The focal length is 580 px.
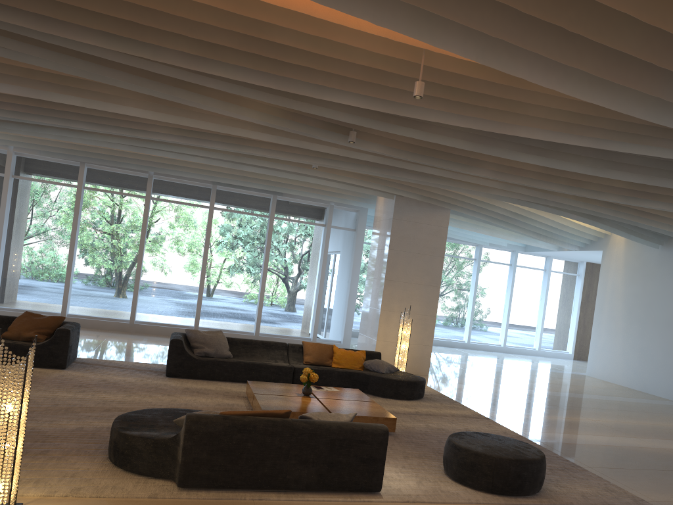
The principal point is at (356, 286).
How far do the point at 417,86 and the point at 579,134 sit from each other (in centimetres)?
196

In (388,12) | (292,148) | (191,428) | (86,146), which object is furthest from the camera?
(86,146)

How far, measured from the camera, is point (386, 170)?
9.21 metres

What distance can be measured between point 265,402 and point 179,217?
7.64 meters

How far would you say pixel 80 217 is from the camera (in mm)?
12631

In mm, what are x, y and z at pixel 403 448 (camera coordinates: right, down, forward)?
(511, 1787, 6408)

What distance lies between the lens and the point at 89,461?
480 centimetres

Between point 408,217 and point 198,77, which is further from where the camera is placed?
point 408,217

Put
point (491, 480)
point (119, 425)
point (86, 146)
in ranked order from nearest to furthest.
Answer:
point (119, 425) < point (491, 480) < point (86, 146)

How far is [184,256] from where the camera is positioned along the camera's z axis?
1327 centimetres

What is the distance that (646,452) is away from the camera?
785 cm

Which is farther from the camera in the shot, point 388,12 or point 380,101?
point 380,101

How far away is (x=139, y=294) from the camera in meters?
13.0

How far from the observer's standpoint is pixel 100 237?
12.8 metres

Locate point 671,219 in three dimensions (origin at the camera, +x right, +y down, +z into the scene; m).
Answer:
(5.89, -1.25, 10.91)

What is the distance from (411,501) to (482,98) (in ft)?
12.7

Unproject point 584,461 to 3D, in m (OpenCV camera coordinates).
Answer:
(2.71, 2.09, 6.92)

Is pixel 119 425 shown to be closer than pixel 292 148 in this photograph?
Yes

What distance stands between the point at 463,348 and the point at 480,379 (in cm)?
672

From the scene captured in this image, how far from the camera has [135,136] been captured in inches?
349

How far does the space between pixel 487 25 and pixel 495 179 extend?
5.18 m

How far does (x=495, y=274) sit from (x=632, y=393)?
7076mm

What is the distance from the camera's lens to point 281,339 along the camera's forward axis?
13.8 m
